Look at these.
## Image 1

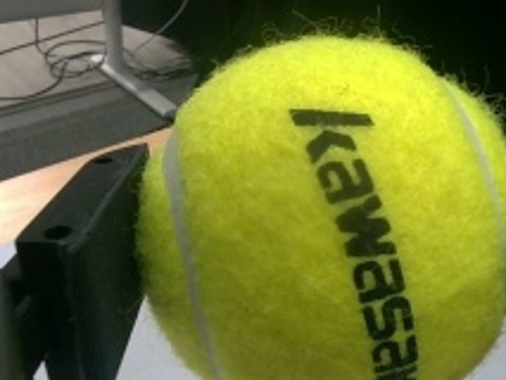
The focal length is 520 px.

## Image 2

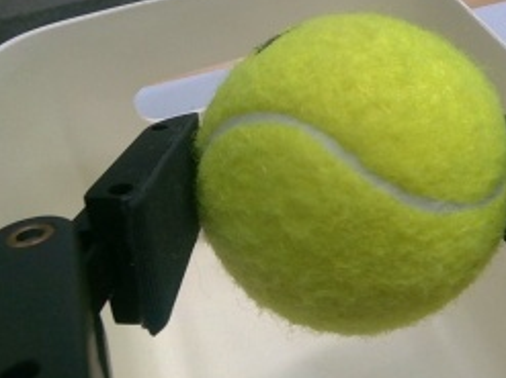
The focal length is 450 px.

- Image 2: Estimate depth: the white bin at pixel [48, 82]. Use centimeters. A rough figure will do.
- Depth: 18cm.
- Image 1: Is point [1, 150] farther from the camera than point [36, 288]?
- yep
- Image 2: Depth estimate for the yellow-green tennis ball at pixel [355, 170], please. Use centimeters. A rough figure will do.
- About 8cm.
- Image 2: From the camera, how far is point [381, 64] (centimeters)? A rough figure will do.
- Depth: 8cm.
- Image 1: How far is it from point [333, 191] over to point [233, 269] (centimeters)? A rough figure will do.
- roughly 2cm
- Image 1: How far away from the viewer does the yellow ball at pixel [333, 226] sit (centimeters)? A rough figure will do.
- Estimated at 7cm.
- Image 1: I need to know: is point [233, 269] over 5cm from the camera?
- yep
